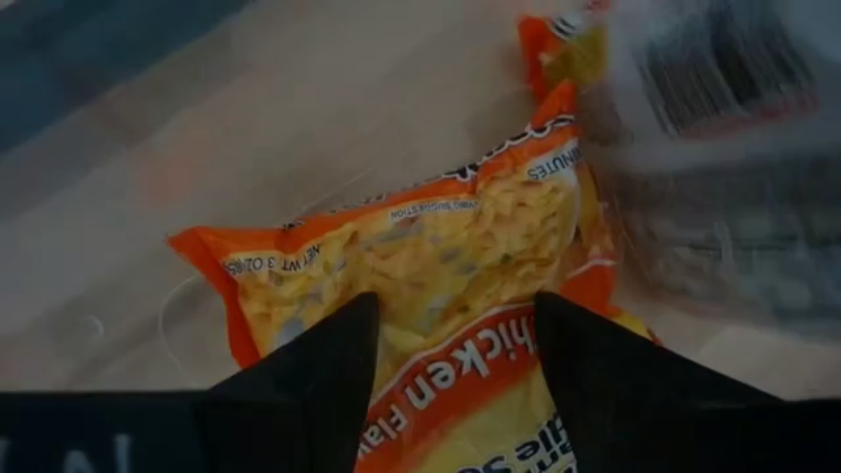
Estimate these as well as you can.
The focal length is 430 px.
From the viewpoint of this photo, the orange noodle packet near 447,284 is 102 millimetres away.
Before approaching the orange noodle packet near 447,284, the arm must first move 4 millimetres left and 11 millimetres up.
